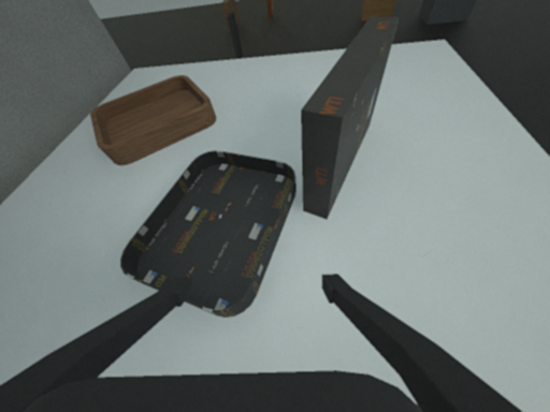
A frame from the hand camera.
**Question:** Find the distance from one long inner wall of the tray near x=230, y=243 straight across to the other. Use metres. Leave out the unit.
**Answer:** 0.14

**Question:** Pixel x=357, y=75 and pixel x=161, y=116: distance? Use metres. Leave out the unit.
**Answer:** 0.36

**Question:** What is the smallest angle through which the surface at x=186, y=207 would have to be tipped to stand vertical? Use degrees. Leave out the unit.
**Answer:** 90

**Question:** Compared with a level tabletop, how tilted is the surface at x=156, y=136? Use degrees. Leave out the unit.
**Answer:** 89

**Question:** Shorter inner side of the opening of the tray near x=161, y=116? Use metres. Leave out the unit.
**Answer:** 0.14

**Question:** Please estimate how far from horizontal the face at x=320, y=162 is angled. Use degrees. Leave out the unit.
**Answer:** 90

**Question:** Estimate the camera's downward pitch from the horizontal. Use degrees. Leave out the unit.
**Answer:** 54

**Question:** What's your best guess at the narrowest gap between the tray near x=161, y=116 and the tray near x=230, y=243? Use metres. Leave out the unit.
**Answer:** 0.09

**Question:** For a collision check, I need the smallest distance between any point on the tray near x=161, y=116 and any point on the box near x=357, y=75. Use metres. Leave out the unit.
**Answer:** 0.21

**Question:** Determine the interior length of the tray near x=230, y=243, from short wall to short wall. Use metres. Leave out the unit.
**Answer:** 0.18

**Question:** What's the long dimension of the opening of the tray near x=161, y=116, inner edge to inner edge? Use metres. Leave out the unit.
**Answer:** 0.17

